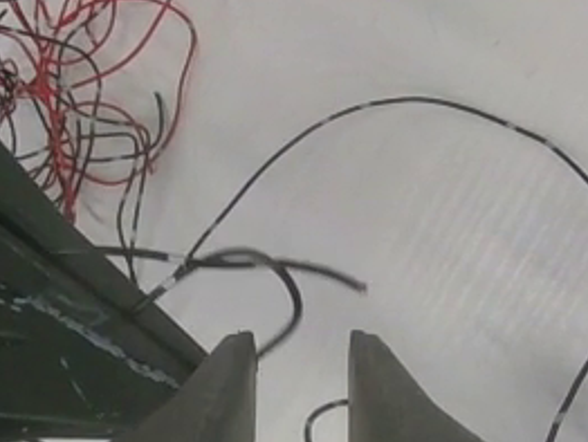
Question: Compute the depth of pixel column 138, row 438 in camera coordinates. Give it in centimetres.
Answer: 9.8

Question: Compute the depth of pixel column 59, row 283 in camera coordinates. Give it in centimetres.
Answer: 13.5

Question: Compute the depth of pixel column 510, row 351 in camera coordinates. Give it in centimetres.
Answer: 24.9

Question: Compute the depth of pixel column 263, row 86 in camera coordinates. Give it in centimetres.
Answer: 31.1

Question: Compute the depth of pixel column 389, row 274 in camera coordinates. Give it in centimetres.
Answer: 27.2

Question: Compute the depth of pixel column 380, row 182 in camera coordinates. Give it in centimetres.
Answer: 28.0

